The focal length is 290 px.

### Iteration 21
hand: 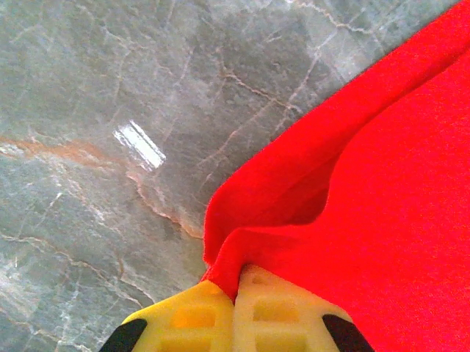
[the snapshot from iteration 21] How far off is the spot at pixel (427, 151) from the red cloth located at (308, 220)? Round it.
In the real scene, the red cloth located at (308, 220) and the spot at pixel (427, 151) are separated by 0.04 m, point to point.
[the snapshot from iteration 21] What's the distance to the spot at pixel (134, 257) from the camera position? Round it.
The depth of the spot at pixel (134, 257) is 0.10 m.

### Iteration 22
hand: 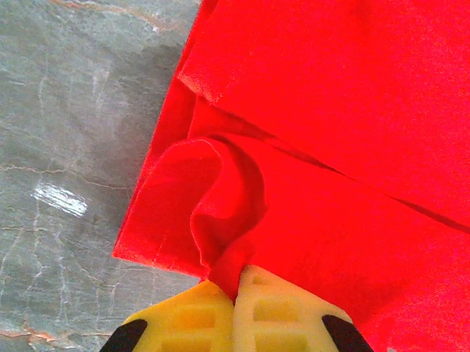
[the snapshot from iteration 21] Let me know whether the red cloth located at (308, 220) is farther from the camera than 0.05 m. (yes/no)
yes

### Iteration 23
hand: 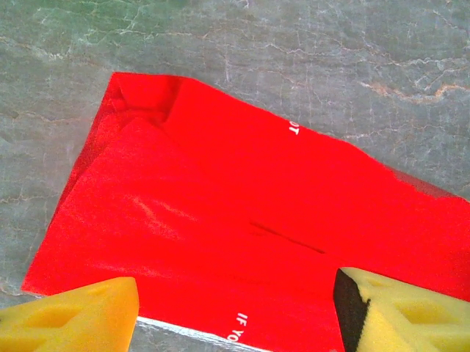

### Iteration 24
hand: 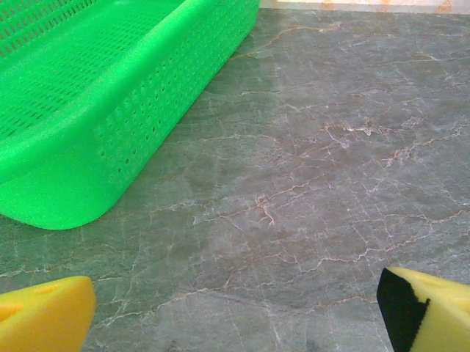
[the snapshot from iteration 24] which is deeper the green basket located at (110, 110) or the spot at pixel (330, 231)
Of the green basket located at (110, 110) and the spot at pixel (330, 231), the camera is farther from the spot at pixel (330, 231).
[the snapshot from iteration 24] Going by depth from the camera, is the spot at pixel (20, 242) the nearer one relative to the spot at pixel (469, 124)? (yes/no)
yes
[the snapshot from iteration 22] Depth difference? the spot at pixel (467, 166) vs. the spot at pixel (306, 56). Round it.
Along the optical axis, the spot at pixel (467, 166) lies beyond the spot at pixel (306, 56) by 0.02 m.
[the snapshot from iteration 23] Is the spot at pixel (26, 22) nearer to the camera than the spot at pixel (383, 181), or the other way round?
Measured from the camera, the closer of the spot at pixel (383, 181) and the spot at pixel (26, 22) is the spot at pixel (26, 22).
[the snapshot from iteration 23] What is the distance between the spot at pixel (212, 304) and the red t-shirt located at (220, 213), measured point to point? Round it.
Measured point to point, the spot at pixel (212, 304) and the red t-shirt located at (220, 213) are 0.07 m apart.
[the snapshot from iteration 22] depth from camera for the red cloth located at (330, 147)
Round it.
The red cloth located at (330, 147) has a depth from the camera of 0.11 m.
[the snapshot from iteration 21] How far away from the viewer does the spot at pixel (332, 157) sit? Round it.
The spot at pixel (332, 157) sits 0.08 m from the camera.
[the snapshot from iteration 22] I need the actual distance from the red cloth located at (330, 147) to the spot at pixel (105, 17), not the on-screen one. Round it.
The direct distance between the red cloth located at (330, 147) and the spot at pixel (105, 17) works out to 0.09 m.
